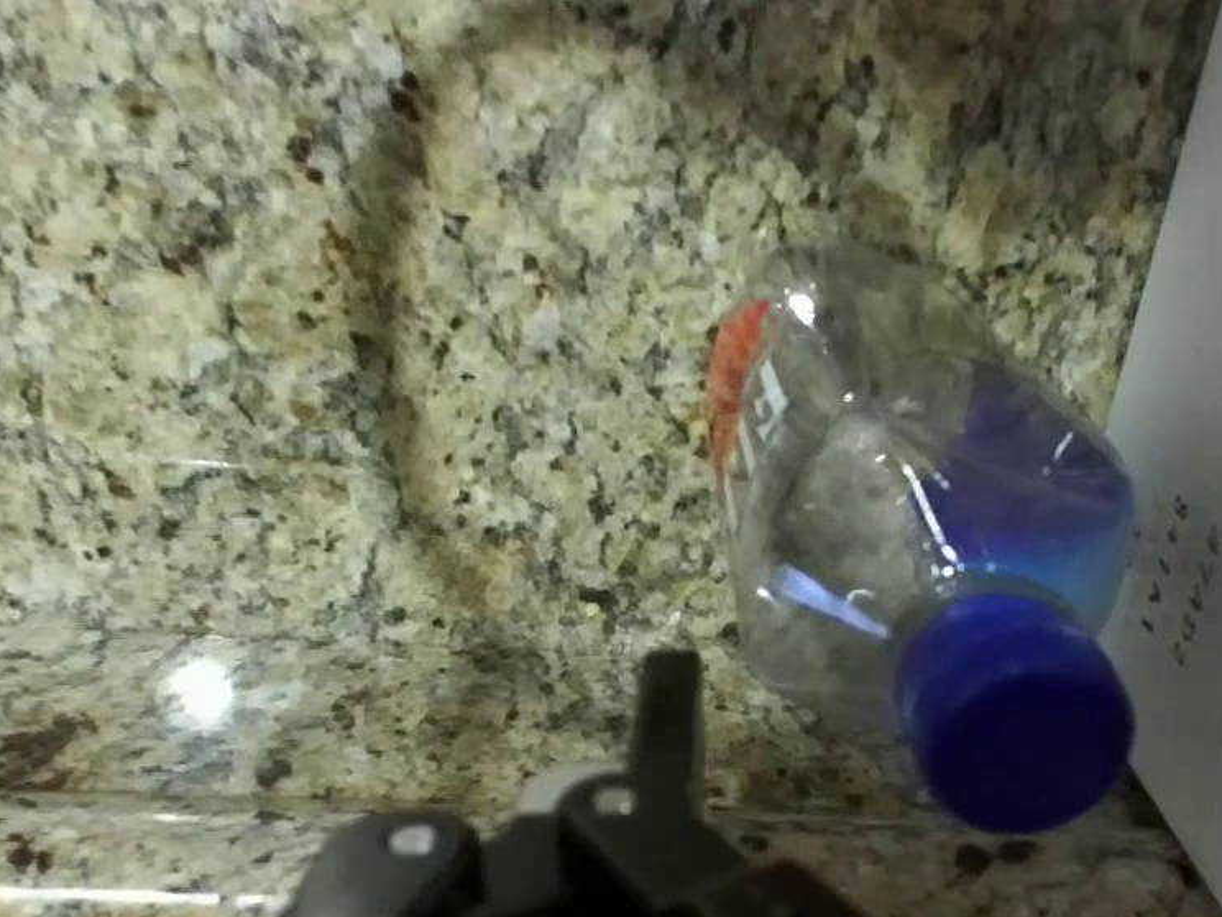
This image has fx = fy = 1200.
If the gripper ignored the item closer to the image's top edge, which of the bottle at column 928, row 503 or the cap at column 1015, row 712 would it pick?

the cap

Would the test x < width / 2 evaluate to true for the cap at column 1015, row 712?

no

The bottle at column 928, row 503 never gets reached by a sideways scan starting at the image centre if the scan goes which way, right or left?

left

